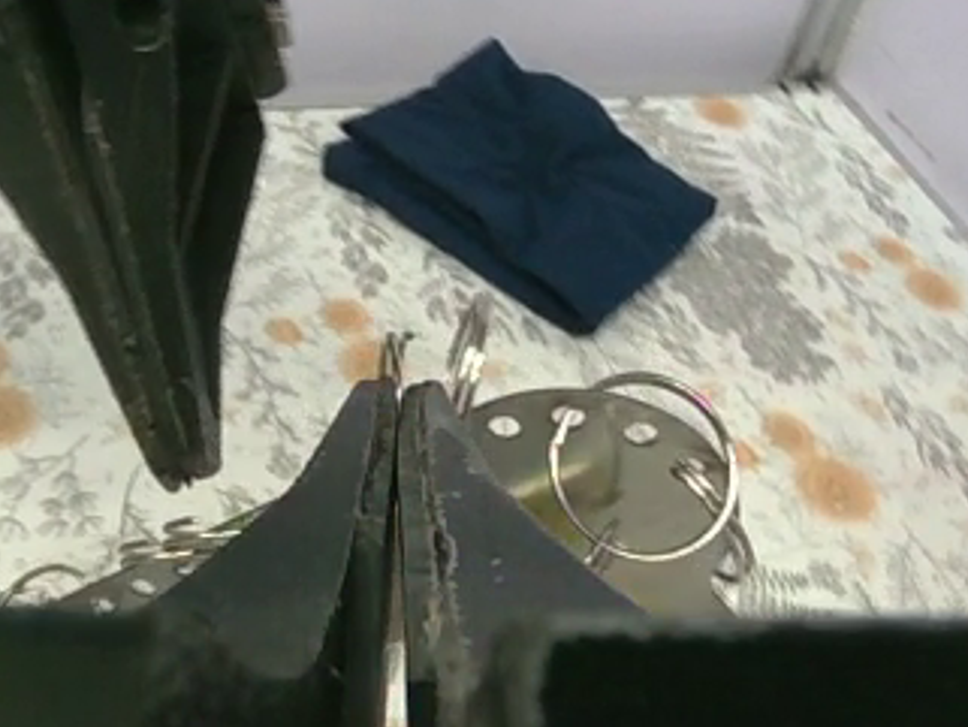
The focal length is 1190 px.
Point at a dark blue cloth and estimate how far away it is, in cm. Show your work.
Location: (502, 161)
Endpoints: (400, 100), (661, 268)
Size in pixels = √((661 − 400)² + (268 − 100)²) = 310 px
Actual size ≈ 20.8 cm
Depth = focal length × actual size ÷ size in pixels = 1190 × 20.8 ÷ 310 = 79.8 cm
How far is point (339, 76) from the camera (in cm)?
91.0
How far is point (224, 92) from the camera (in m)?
0.223
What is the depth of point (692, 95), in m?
0.945
